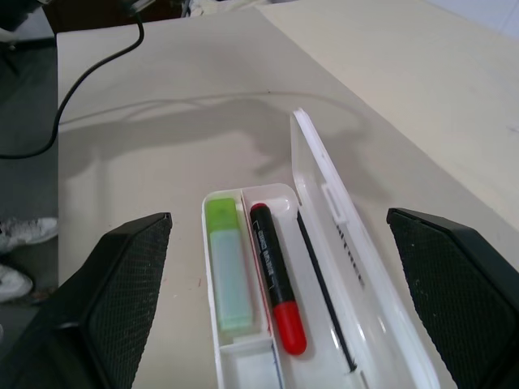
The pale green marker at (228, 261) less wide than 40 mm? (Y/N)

Y.

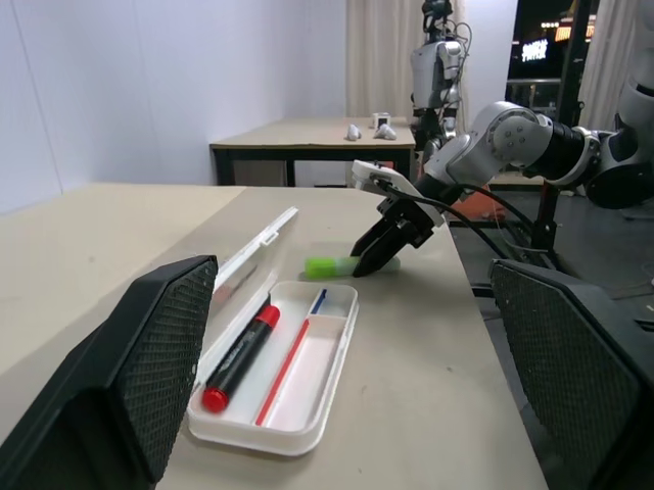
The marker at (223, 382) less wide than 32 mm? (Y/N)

Y.

